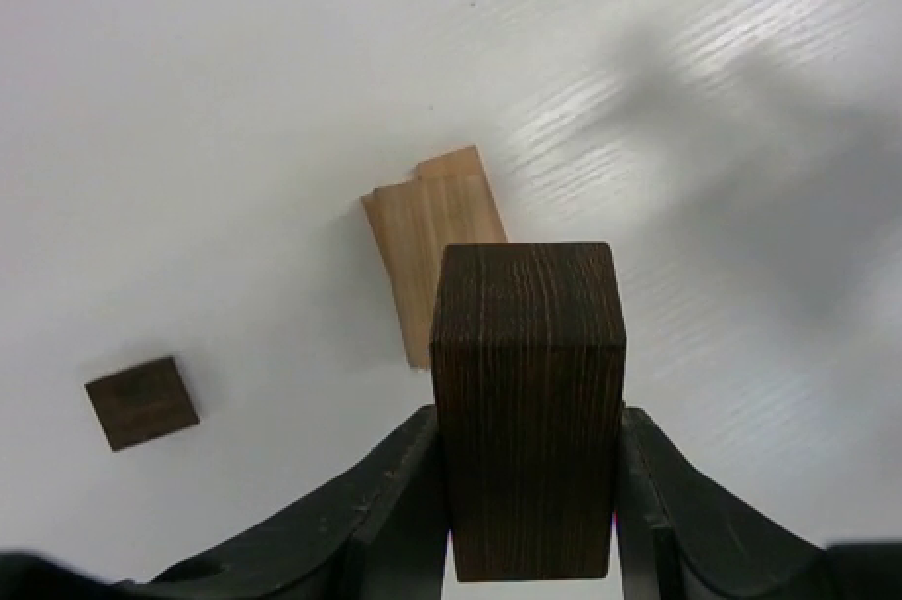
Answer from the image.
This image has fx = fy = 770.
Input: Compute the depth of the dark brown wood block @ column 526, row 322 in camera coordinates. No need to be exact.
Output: Depth: 5 inches.
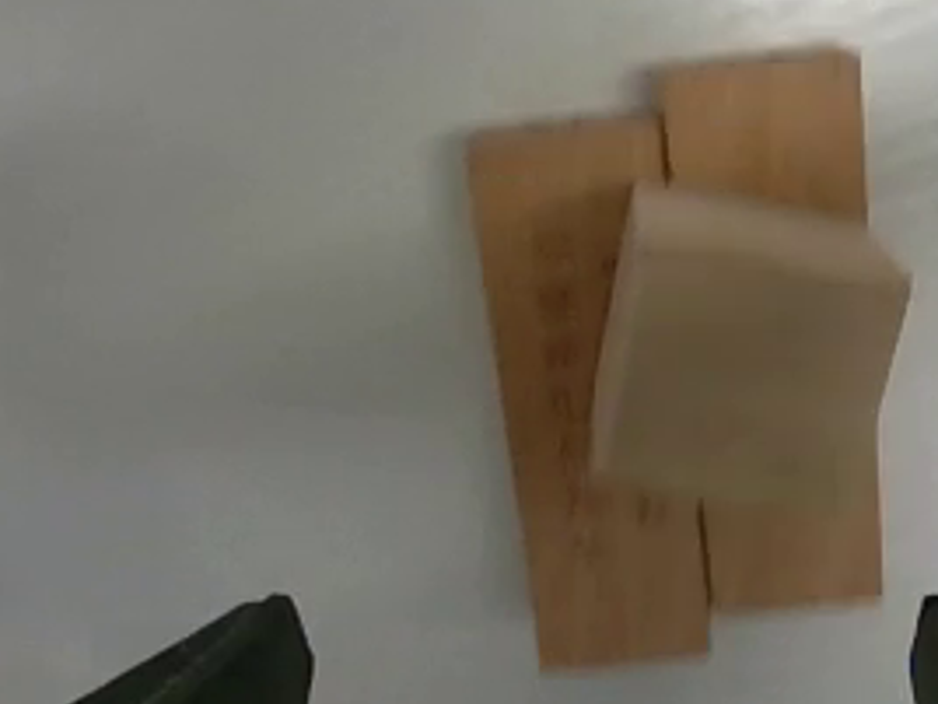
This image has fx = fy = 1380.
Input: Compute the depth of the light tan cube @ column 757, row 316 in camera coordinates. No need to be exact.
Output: Depth: 6 inches.
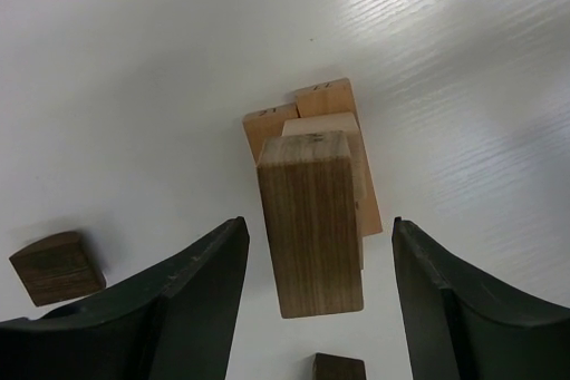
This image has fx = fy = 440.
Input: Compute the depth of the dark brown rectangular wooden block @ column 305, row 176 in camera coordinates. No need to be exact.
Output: Depth: 5 inches.
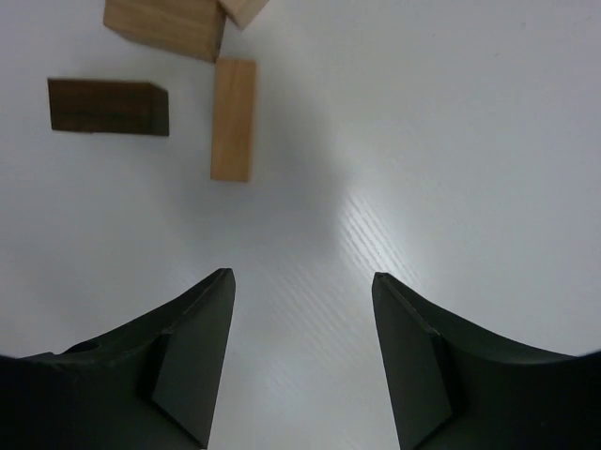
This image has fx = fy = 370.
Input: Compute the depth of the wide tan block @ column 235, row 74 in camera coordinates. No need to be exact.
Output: Depth: 9 inches.
